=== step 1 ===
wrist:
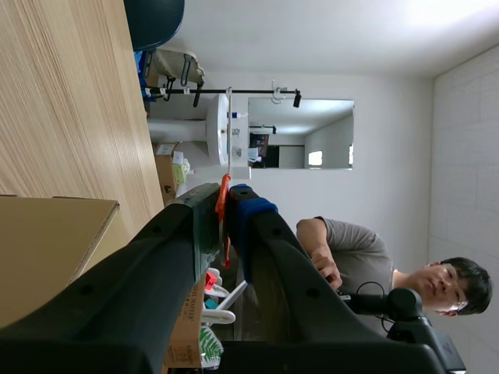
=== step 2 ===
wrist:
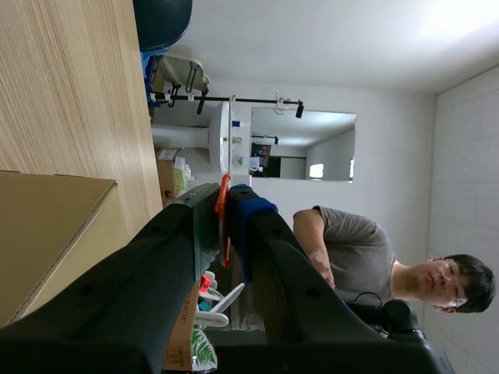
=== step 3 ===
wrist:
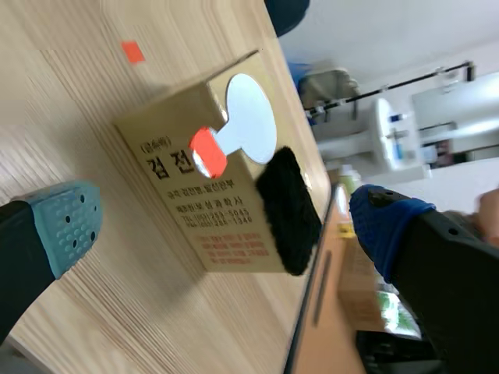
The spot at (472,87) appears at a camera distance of 2.2 metres.
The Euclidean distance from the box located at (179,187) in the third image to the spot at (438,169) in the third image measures 2.4 metres.
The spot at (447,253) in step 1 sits 2.3 metres from the camera.
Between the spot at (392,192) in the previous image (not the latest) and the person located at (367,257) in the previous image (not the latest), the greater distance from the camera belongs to the spot at (392,192) in the previous image (not the latest).
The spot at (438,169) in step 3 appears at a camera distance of 2.2 metres.
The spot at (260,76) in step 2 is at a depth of 2.4 metres.
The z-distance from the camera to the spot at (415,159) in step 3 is 2.3 metres.
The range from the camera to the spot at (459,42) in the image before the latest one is 1.7 metres.
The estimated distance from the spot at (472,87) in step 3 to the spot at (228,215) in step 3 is 2.6 metres.
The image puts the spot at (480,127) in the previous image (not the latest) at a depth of 2.0 metres.
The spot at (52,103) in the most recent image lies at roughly 0.2 metres from the camera.
